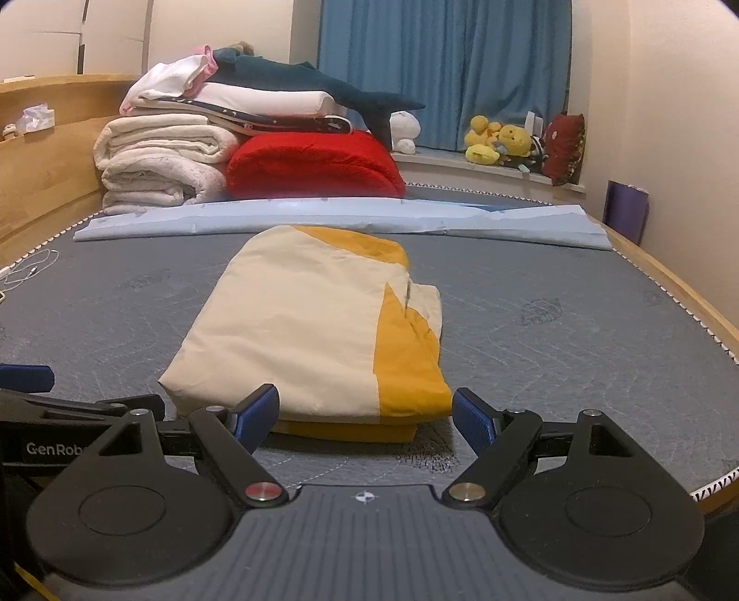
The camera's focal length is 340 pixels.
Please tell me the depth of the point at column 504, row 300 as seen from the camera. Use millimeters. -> It's 639 millimeters away.
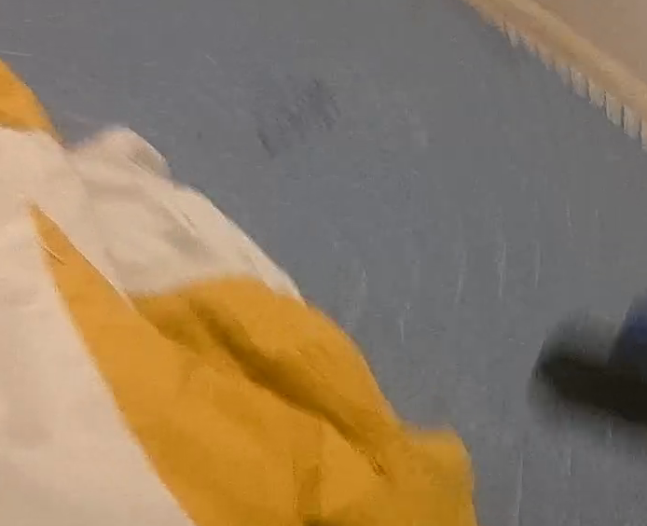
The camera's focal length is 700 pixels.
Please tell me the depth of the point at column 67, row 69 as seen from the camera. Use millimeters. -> It's 567 millimeters away.
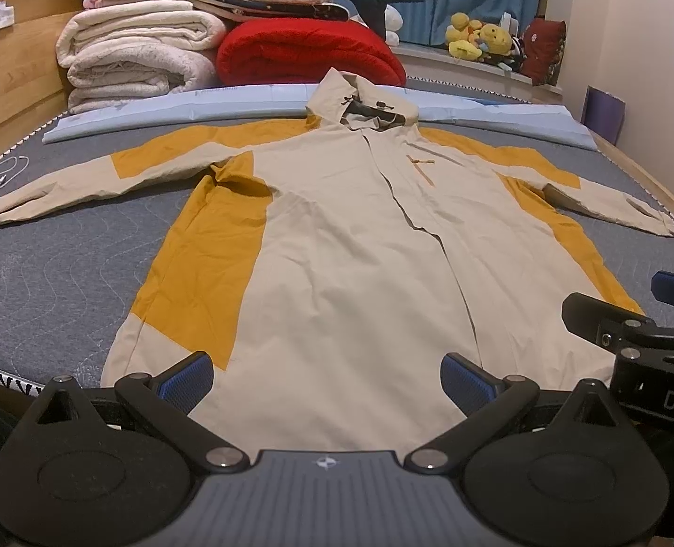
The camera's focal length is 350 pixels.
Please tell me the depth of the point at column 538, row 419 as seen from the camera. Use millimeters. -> It's 79 millimeters away.
